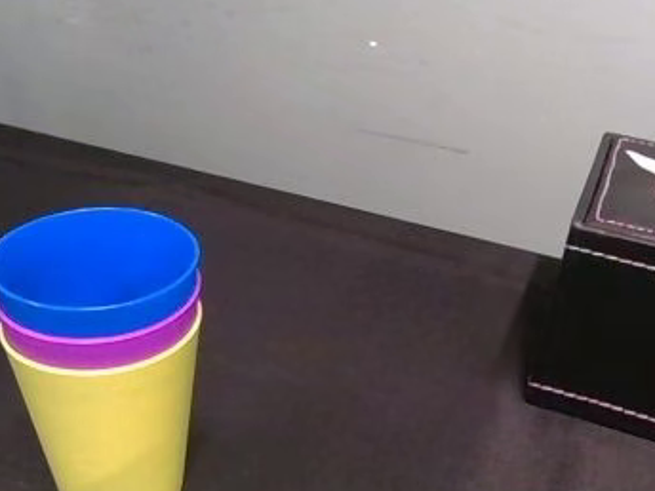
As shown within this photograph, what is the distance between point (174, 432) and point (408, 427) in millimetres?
113

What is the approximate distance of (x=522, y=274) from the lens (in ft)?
1.465

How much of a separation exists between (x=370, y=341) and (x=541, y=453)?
0.104 m

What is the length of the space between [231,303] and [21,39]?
0.648 m

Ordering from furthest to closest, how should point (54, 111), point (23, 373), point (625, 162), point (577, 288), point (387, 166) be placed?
point (54, 111), point (387, 166), point (625, 162), point (577, 288), point (23, 373)

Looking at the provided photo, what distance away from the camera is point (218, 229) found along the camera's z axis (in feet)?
1.547

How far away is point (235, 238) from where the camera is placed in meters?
0.463

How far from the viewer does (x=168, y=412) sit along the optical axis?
0.817ft

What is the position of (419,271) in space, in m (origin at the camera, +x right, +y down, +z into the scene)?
(0.055, 0.016, 0.444)

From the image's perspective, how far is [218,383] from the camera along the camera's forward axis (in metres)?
0.346

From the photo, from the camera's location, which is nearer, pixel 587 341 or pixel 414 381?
pixel 587 341

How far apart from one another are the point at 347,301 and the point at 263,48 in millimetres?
442

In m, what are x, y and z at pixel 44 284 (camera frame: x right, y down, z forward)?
(-0.094, 0.013, 0.254)

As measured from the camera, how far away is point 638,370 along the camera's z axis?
0.314m

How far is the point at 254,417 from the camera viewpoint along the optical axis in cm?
32.8

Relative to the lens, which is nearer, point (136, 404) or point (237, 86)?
point (136, 404)

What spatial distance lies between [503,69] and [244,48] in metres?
0.270

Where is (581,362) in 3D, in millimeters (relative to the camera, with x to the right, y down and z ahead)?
(113, 52, 325)

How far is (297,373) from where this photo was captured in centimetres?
35.5

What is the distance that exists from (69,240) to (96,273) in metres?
0.016

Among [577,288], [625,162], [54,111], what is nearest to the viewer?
[577,288]

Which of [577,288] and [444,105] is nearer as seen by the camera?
[577,288]

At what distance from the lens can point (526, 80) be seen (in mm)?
681
